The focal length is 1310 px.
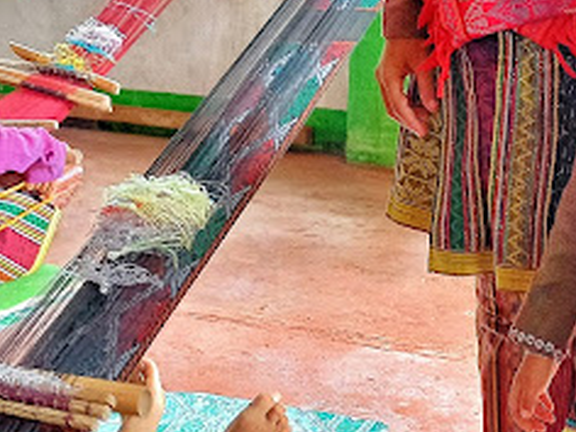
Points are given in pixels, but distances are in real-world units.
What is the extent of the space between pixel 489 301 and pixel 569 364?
14 centimetres

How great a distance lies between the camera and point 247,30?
4.94m

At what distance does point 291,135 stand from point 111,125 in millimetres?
3225

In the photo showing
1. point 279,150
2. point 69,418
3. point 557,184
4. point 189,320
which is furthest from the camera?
point 189,320

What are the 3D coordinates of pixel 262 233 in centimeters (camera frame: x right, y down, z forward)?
(-8, 5, 387)

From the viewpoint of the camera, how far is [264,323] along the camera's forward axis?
3.09 metres

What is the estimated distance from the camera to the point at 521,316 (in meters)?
1.43

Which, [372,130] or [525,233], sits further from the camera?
[372,130]

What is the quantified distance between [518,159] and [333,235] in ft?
7.23

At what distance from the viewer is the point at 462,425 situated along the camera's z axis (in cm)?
250

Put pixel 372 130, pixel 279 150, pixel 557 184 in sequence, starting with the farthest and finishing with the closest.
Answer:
pixel 372 130
pixel 279 150
pixel 557 184

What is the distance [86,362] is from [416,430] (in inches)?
40.9

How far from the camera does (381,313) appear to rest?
3172 millimetres

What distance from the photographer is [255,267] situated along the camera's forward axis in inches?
140

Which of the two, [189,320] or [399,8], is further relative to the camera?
[189,320]

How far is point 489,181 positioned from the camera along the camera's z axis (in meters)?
1.71

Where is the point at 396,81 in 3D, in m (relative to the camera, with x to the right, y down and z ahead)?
(0.14, -0.18, 1.77)

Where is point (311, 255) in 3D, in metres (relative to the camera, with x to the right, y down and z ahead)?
(0.06, 0.11, 3.67)

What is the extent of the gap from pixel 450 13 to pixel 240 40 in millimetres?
3365

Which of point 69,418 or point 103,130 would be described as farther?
point 103,130

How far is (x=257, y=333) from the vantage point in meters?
3.03

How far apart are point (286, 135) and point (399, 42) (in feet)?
1.47

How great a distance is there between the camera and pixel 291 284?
3.40 m
